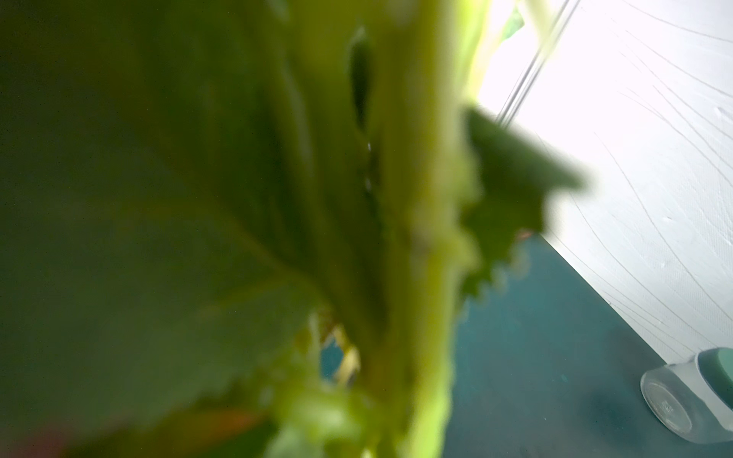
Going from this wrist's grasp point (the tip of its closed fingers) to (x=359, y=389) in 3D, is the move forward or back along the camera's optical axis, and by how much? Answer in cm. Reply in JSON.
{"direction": "back", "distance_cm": 3.5}

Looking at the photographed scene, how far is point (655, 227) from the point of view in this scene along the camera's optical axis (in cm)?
44.8

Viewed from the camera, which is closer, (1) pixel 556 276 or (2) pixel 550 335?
(2) pixel 550 335

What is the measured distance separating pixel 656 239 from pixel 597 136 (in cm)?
20.3

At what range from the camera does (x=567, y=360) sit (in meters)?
0.40

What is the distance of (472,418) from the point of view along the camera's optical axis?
12.73 inches

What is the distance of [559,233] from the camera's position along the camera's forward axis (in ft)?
1.95

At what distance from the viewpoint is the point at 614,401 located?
0.37m

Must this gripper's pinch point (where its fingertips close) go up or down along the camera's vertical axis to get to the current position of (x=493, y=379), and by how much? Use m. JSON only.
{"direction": "down", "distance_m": 0.156}

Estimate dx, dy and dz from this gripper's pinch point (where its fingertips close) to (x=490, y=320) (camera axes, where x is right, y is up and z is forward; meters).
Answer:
(0.210, -0.100, 0.326)

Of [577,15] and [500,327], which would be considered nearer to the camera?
[500,327]

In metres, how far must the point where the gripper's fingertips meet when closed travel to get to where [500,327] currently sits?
0.41

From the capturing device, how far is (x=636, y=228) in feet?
1.54

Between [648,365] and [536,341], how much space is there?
191 mm

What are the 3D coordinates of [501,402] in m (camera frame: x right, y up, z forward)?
(0.186, -0.226, 0.342)

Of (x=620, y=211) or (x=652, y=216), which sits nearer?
(x=652, y=216)

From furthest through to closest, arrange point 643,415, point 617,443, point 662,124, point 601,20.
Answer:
point 601,20 > point 662,124 > point 643,415 > point 617,443

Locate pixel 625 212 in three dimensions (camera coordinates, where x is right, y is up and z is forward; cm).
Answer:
(49.6, 1.7, 48.2)

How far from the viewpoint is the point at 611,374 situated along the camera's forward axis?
0.40 metres

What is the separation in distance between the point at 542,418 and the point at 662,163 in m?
0.44

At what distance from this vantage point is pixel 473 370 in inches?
14.27

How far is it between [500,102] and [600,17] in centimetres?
21.3

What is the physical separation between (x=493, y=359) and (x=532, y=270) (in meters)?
0.22

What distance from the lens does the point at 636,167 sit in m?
0.46

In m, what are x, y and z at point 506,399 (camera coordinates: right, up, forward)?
(0.194, -0.223, 0.345)

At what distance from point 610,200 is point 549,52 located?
0.33 meters

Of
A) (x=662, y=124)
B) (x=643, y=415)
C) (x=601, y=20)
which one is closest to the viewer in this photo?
(x=643, y=415)
